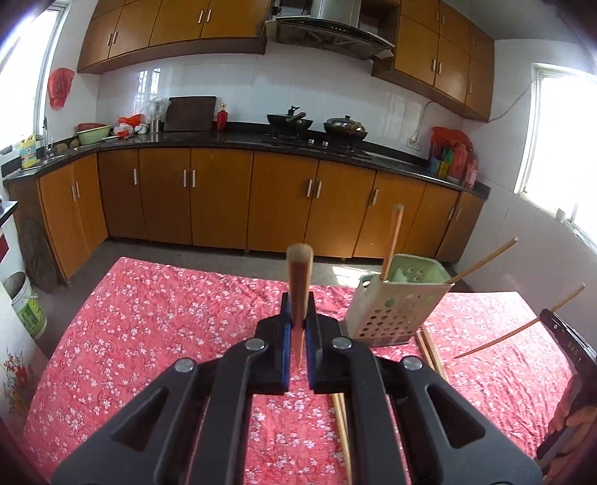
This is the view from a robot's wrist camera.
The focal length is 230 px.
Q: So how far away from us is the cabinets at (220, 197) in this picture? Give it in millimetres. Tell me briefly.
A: The camera is 1319 mm from the cabinets at (220, 197).
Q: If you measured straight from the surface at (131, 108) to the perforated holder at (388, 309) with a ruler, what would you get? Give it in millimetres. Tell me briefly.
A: roughly 2284 mm
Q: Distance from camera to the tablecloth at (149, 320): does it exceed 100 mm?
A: yes
